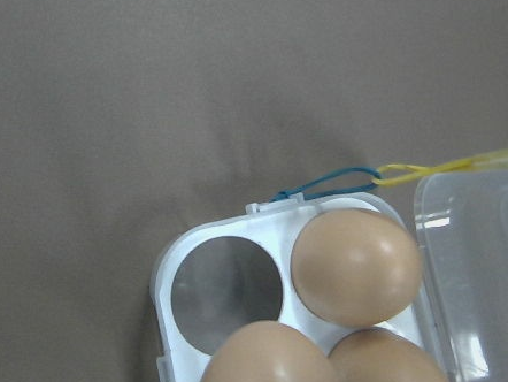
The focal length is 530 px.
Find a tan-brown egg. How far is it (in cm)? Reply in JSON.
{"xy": [269, 365], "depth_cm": 14.8}
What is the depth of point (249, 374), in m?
0.147
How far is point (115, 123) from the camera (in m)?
0.226
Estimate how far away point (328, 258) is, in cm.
19.2
